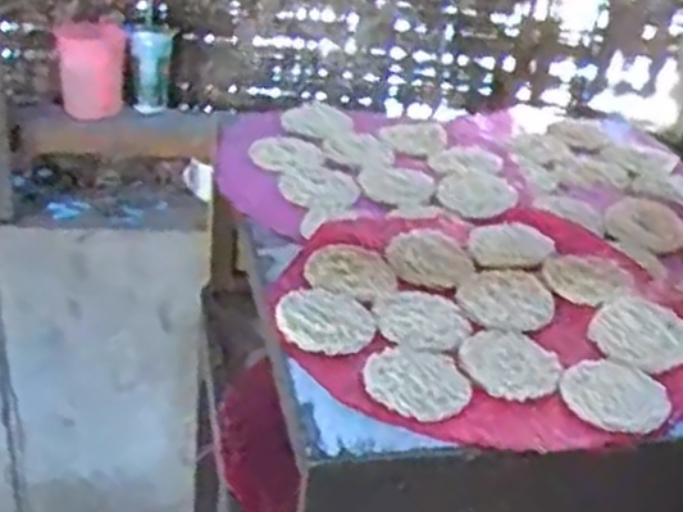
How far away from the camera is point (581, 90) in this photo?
4.836ft

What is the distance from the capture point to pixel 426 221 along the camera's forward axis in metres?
0.952

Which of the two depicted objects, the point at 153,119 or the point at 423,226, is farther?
the point at 153,119

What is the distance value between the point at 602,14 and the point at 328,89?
0.405m

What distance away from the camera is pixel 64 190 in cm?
132.0

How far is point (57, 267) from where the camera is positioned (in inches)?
50.82

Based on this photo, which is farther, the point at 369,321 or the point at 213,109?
the point at 213,109

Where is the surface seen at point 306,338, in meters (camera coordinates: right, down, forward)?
(-0.028, 0.065, 0.771)

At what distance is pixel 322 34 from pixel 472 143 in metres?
0.345

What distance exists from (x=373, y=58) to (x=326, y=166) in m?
0.397

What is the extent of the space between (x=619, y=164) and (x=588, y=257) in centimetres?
26.5

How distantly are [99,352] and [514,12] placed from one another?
2.530ft

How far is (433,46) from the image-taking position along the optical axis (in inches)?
55.44

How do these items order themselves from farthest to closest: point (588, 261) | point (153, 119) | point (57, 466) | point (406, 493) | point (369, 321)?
1. point (57, 466)
2. point (153, 119)
3. point (588, 261)
4. point (369, 321)
5. point (406, 493)

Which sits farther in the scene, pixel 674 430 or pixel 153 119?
pixel 153 119

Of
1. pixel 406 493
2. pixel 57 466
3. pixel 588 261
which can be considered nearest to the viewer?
pixel 406 493

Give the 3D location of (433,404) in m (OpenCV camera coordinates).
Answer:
(0.068, 0.110, 0.723)

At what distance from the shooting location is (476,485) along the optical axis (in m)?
0.707

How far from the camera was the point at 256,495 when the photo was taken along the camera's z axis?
0.999 meters

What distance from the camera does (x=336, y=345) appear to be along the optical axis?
77.2cm

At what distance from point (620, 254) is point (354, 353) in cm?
30.9

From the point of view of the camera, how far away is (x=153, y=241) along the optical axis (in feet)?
4.464

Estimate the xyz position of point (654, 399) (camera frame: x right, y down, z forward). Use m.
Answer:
(0.238, 0.109, 0.749)
